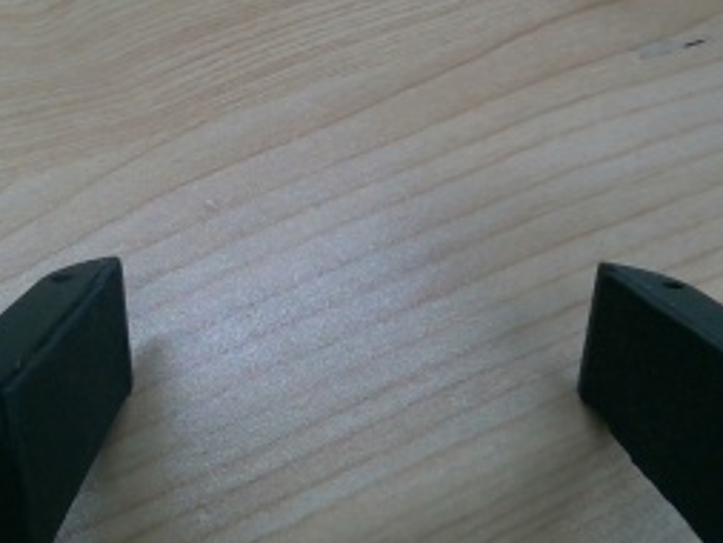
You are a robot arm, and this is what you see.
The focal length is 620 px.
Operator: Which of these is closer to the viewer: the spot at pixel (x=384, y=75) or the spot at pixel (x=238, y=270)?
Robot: spot at pixel (x=238, y=270)
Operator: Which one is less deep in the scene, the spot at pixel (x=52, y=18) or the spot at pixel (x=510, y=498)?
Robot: spot at pixel (x=510, y=498)
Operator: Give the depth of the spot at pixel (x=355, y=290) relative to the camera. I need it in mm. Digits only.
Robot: 111
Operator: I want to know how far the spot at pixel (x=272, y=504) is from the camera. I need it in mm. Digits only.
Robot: 93
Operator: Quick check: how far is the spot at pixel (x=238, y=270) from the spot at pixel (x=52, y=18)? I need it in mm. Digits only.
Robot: 81
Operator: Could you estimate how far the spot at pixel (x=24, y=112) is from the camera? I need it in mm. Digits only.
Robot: 122
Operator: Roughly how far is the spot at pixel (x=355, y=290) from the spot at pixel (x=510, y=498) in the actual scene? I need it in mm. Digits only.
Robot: 42
